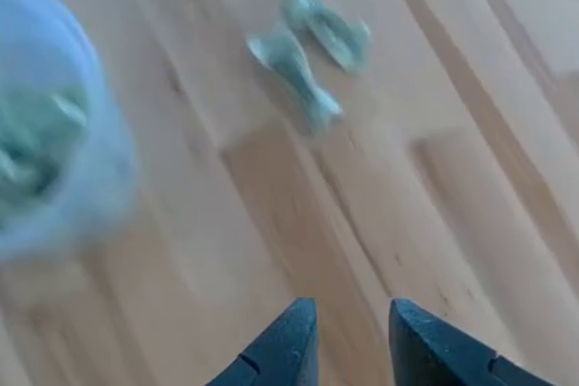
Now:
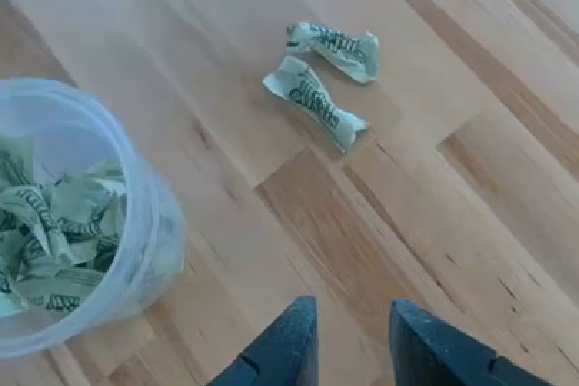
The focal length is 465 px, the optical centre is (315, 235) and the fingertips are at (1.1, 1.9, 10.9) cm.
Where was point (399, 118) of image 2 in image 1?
[375, 113]
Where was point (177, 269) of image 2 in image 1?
[122, 215]
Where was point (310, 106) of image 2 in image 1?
[291, 80]
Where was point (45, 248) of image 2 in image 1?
out of view
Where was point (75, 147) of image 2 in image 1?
[37, 63]
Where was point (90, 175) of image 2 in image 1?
[49, 95]
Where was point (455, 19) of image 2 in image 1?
[448, 31]
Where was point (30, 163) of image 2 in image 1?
out of view
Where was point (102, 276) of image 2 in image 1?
[39, 205]
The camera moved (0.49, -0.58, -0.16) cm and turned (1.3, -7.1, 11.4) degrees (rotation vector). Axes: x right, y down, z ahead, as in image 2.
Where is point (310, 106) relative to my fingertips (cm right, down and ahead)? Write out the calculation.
In image 1: (291, 80)
Lens distortion: small, but the point shifts too little to triangulate reliably
Depth by eye ≈ 25.3 cm
Right of the camera = (x - centre x) * depth / focal length = (310 - 315) * 25.3 / 465 = -0.3 cm
Down from the camera = (y - centre y) * depth / focal length = (106 - 235) * 25.3 / 465 = -7.0 cm
From the fingertips = (right, down, depth) - fingertips = (-0.3, -7.0, 25.3) - (1.1, 1.9, 10.9) = (-1.4, -8.9, 14.4) cm
Between the fingers? no
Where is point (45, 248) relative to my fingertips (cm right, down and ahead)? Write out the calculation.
In image 1: out of view, so can't triangulate
Depth by eye ≈ 18.6 cm
Right of the camera ≈ -11.0 cm
Down from the camera ≈ 0.5 cm
From the fingertips = (right, down, depth) - fingertips = (-11.0, 0.5, 18.6) - (1.1, 1.9, 10.9) = (-12.1, -1.4, 7.7) cm
Between the fingers? no
